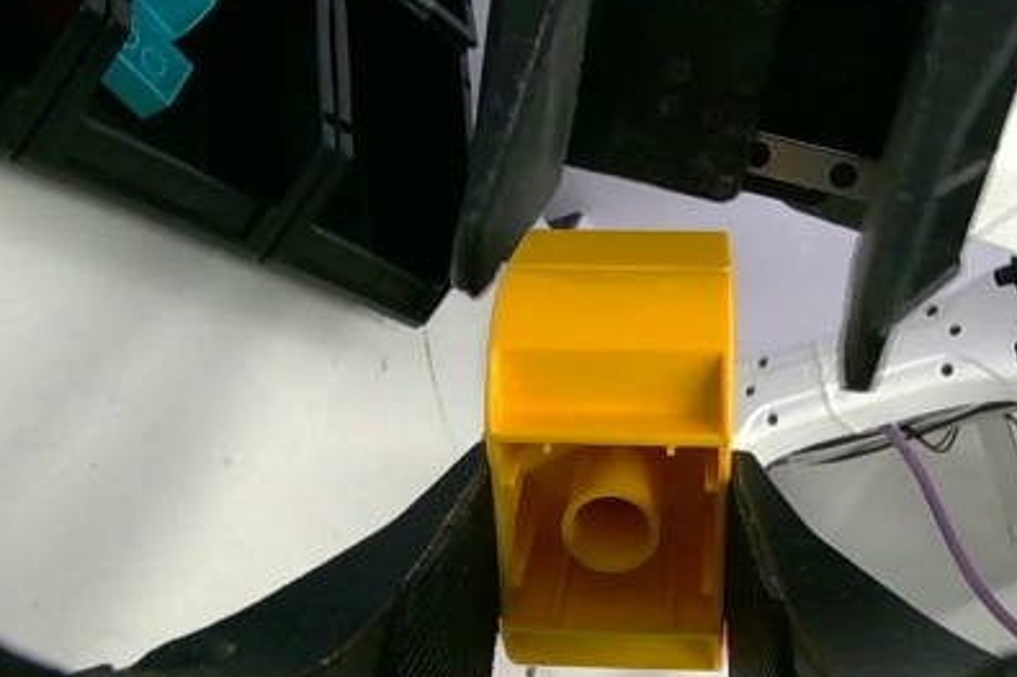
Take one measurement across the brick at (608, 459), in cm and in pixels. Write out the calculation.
Actual span ~ 6.2 cm
Endpoints: (608, 232), (608, 667)
Span in the image = 667 - 232 = 435 px
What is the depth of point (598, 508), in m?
0.14
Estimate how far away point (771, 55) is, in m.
0.21
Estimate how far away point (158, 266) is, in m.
0.46
